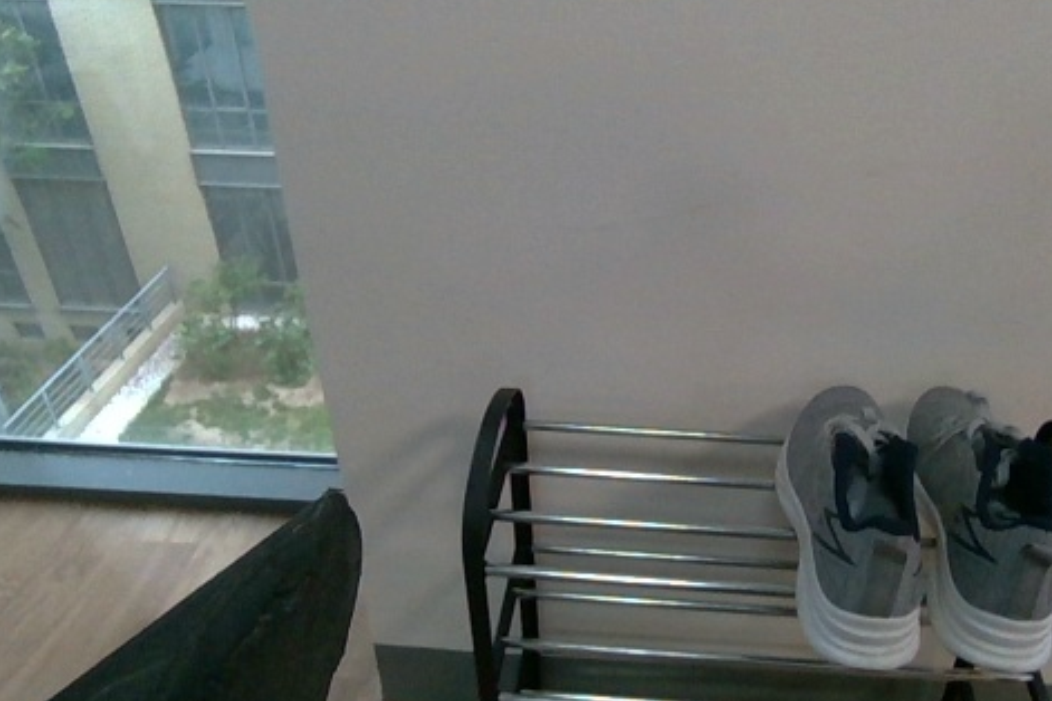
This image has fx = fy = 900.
How long is the shoes from one end to the other?
A. 295 mm
B. 599 mm
C. 420 mm
D. 207 mm
=> D. 207 mm
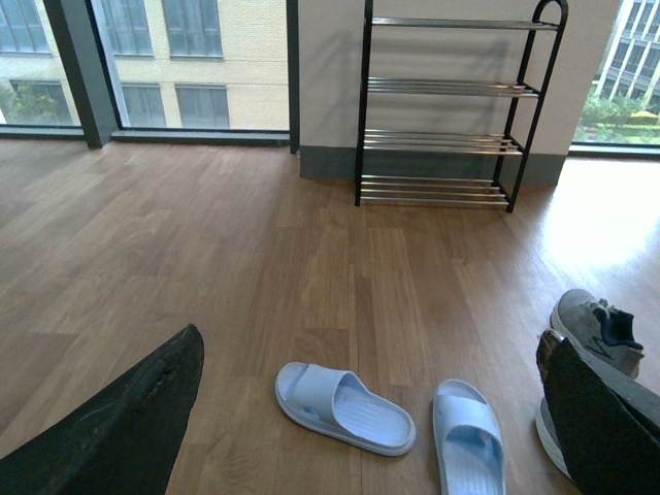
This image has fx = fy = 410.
How long is the slides from one end to the other?
A. 391 mm
B. 235 mm
=> B. 235 mm
